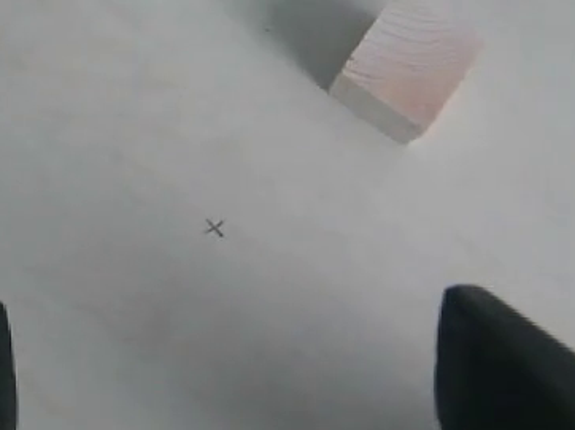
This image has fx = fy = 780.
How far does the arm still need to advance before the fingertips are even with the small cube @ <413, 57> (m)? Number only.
0.176
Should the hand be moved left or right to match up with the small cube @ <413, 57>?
right
